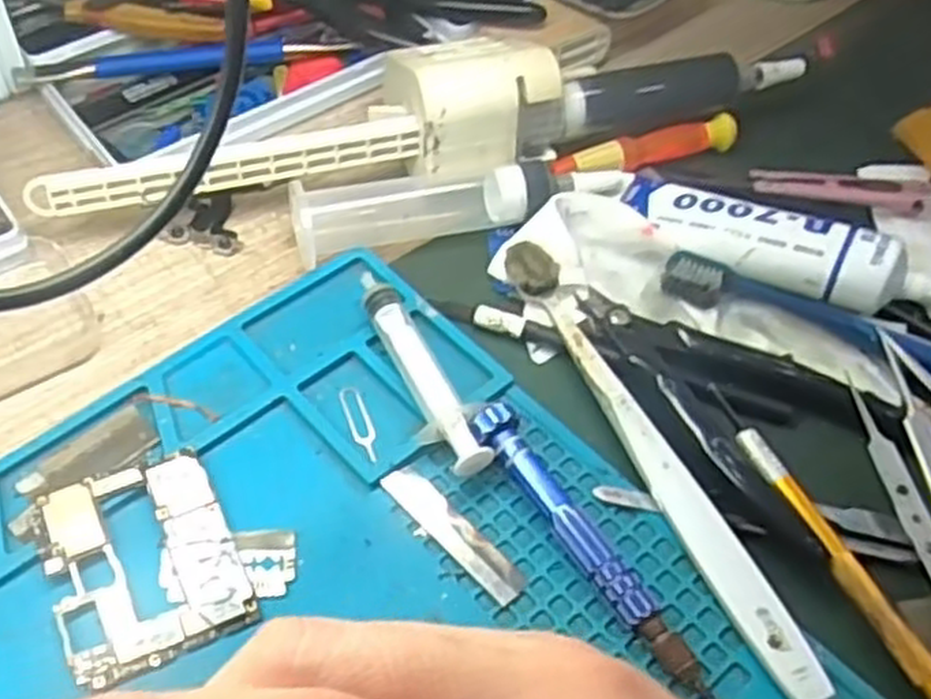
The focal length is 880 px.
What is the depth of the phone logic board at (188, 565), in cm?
27.9
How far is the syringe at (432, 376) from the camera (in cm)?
31.6
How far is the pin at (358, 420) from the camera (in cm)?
31.3
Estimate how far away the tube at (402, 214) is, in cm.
35.8
